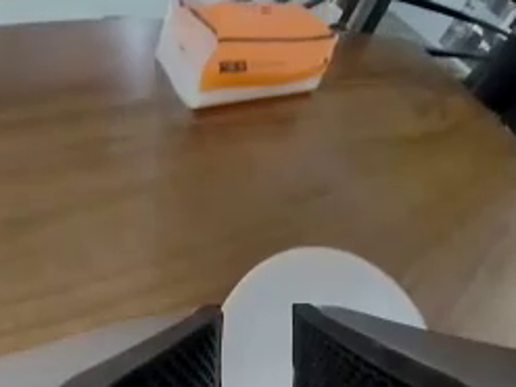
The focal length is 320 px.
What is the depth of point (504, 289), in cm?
25.0
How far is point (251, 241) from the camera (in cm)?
21.0
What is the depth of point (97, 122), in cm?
23.2
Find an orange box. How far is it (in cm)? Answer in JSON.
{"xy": [228, 49], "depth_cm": 25.7}
